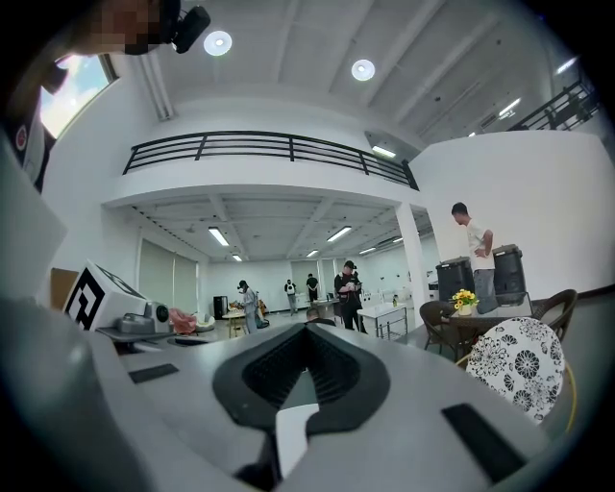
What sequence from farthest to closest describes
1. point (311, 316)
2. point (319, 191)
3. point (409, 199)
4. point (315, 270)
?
point (315, 270) → point (409, 199) → point (319, 191) → point (311, 316)

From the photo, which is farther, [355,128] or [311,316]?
[355,128]

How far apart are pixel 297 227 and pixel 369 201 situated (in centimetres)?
170.0

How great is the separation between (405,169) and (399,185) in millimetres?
1132

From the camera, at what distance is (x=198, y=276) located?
13.440 feet

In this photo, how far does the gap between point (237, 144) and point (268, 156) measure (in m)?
0.56

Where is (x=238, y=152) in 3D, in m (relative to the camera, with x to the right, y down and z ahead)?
(-1.055, -1.498, 1.853)

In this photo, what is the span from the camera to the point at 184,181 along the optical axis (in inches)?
54.99

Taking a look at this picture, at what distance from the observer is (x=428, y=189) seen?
2487mm

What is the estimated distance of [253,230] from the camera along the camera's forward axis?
3.21 m

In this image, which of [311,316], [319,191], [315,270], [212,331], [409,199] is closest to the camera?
[311,316]

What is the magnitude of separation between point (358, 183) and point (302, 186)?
37.90 inches

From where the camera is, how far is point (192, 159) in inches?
64.80

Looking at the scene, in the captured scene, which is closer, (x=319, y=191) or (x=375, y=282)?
(x=319, y=191)

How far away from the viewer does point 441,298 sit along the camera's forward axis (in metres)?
1.79

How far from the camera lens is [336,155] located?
7.859 feet

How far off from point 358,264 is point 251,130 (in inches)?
221.15

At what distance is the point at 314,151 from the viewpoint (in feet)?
7.40

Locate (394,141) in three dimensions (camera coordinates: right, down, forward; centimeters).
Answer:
(257.5, -325.8, 338.9)

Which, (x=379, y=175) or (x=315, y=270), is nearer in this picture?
(x=379, y=175)

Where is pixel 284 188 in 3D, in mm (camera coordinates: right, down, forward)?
(-307, -816, 1826)

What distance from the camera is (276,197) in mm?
2310

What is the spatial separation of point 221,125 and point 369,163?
2.95 metres
